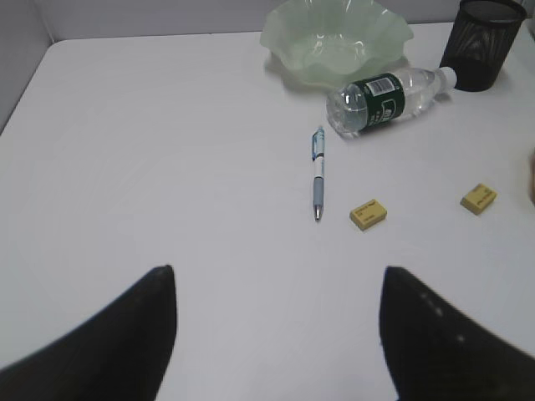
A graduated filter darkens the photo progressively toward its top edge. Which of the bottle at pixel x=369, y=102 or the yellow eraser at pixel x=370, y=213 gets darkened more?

the bottle

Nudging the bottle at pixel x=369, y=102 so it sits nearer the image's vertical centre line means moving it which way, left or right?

left

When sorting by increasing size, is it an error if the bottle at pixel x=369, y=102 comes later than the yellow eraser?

no

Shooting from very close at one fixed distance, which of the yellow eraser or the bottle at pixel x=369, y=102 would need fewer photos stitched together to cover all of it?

the yellow eraser

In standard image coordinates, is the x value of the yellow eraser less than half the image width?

no

